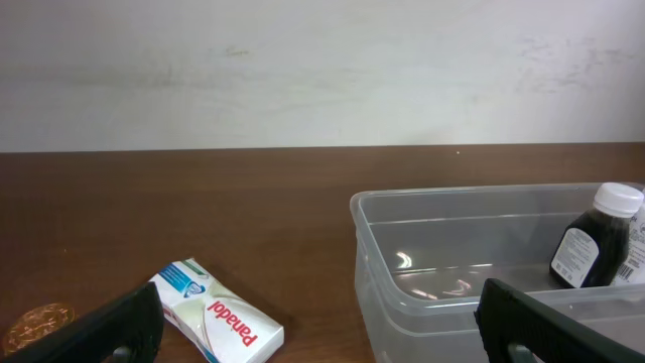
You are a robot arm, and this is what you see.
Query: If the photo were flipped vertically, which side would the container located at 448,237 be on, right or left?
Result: right
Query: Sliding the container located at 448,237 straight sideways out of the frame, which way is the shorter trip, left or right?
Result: right
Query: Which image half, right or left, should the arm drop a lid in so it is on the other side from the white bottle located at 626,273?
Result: left
